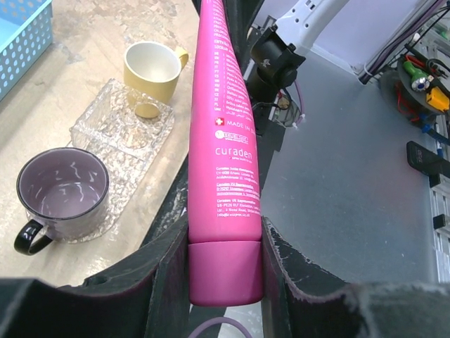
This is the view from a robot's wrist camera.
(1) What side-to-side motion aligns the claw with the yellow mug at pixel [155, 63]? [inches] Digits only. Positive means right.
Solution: -5.3
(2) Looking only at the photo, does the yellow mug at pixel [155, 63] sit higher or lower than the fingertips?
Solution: Higher
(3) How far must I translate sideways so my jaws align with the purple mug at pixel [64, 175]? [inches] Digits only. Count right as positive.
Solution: -8.7
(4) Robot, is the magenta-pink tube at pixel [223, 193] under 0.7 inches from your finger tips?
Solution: No
